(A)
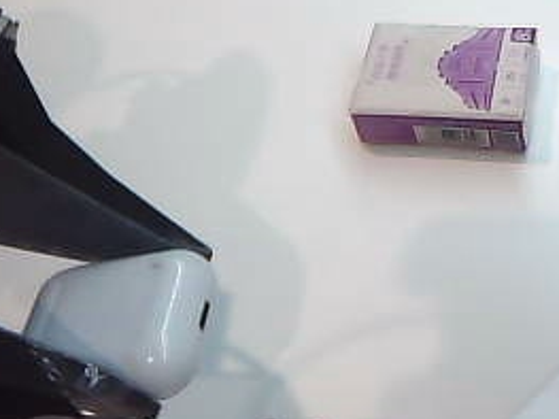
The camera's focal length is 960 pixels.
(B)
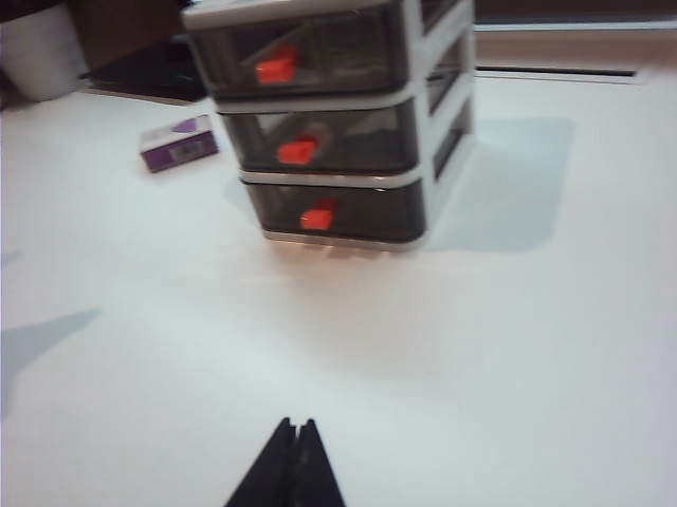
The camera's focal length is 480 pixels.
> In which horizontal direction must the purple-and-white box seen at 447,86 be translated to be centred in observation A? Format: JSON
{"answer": "left"}
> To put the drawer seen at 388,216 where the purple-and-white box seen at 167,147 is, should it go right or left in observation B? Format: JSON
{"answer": "left"}
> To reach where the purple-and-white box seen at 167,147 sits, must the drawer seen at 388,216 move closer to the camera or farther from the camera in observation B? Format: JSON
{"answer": "farther"}
